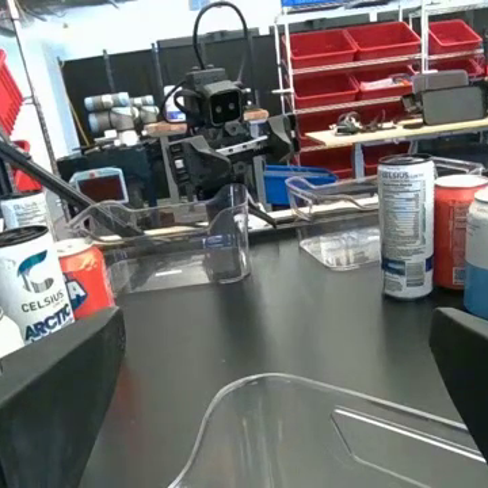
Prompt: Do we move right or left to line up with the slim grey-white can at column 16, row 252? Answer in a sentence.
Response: The side of the gripper that the slim grey-white can at column 16, row 252 is on is the left.

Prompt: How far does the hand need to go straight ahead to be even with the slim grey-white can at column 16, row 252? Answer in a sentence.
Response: Along the tool axis, the slim grey-white can at column 16, row 252 sits beyond the tool tip by 22.8cm.

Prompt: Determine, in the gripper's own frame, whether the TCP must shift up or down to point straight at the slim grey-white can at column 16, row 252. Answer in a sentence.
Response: For pointing at the slim grey-white can at column 16, row 252, the required vertical shift in the gripper's own frame is down.

